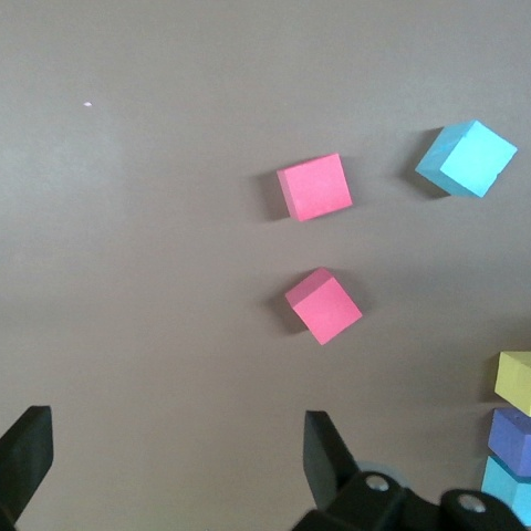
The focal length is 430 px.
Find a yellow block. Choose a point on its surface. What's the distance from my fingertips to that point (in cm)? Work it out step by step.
Where the fingertips would meet: at (178, 432), depth ≈ 16.4 cm
Yellow block: at (526, 384), depth ≈ 51.9 cm
Forward = object depth - fingertip depth = 51.9 - 16.4 = 35.5 cm
Right of the fingertips ≈ 40.1 cm
Down from the fingertips ≈ 7.7 cm
Straight-line distance = √(forward² + right² + down²) = √(35.5² + 40.1² + 7.7²) = 54.1 cm
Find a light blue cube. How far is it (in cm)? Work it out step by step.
Location: (464, 160)
Edge pixels: (436, 138), (495, 179)
Apparent span = √((495 - 436)² + (179 - 138)²) = 72 px
Physical span ≈ 8.0 cm
Distance = focal length × physical span / apparent span = 430 × 8.0 / 72 = 47.8 cm
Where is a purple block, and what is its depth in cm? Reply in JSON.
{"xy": [523, 441], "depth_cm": 52.9}
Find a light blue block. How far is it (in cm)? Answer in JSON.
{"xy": [530, 497], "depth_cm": 54.0}
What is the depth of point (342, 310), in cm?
49.4
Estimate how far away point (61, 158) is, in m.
0.52
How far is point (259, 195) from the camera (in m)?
0.53
